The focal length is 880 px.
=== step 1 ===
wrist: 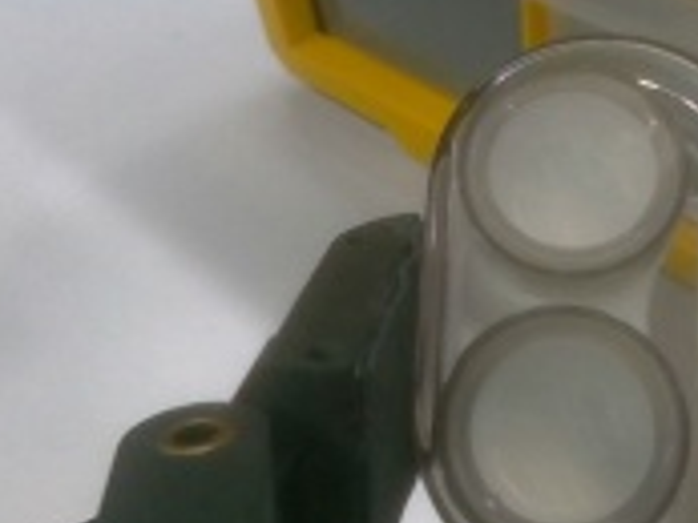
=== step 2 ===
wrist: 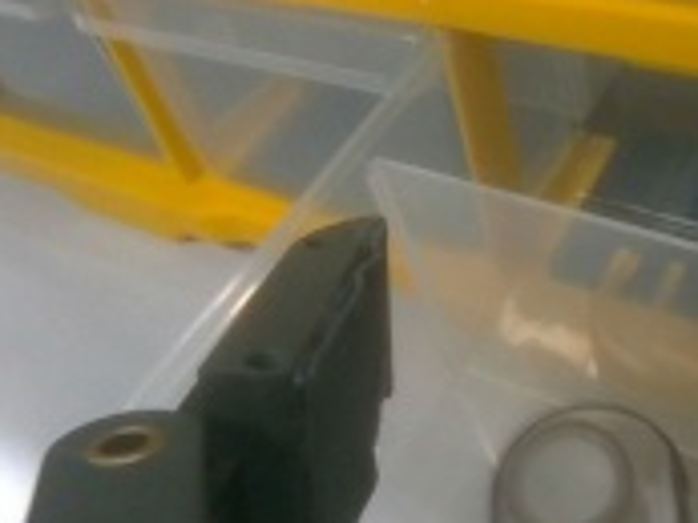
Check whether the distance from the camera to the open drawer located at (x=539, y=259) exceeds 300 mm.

No

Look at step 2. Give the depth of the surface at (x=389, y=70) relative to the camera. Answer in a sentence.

The surface at (x=389, y=70) sits 195 mm from the camera.

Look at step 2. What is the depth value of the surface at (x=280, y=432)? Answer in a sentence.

The surface at (x=280, y=432) appears at a camera distance of 76 mm.

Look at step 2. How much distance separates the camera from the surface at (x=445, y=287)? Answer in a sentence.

The surface at (x=445, y=287) is at a depth of 191 mm.

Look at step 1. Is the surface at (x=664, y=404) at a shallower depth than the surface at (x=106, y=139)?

Yes

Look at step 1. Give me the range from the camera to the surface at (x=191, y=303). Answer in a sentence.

The range from the camera to the surface at (x=191, y=303) is 305 mm.

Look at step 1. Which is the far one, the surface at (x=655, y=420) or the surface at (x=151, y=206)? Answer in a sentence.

For the surface at (x=655, y=420) versus the surface at (x=151, y=206), the deeper object is the surface at (x=151, y=206).

